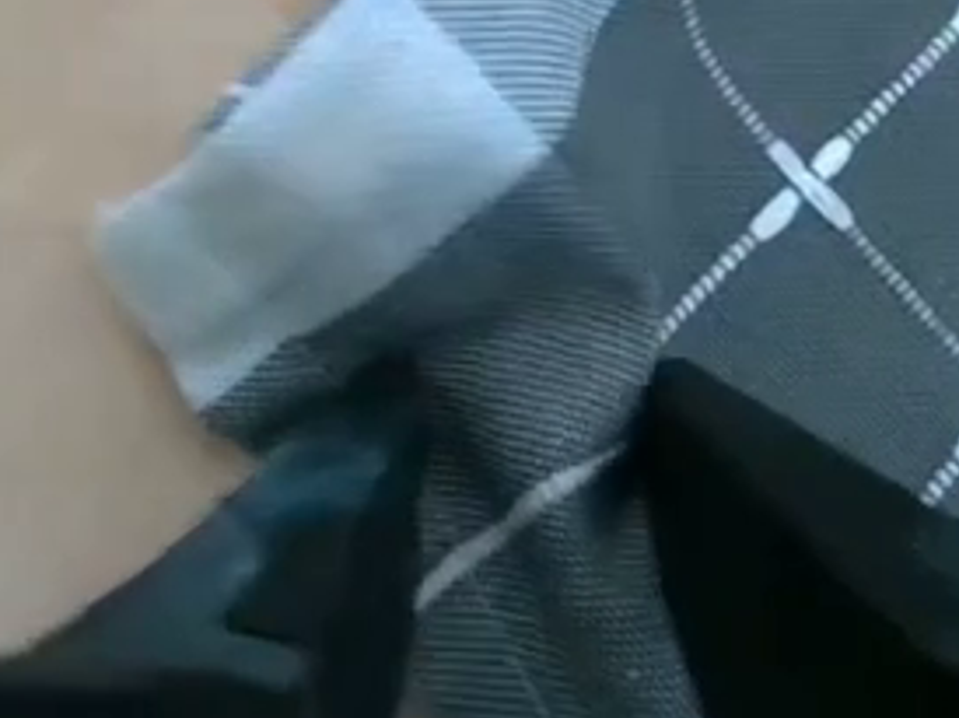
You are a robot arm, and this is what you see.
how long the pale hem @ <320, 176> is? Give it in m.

0.039 m

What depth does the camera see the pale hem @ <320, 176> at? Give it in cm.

10.5 cm

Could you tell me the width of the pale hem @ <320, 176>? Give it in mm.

22 mm

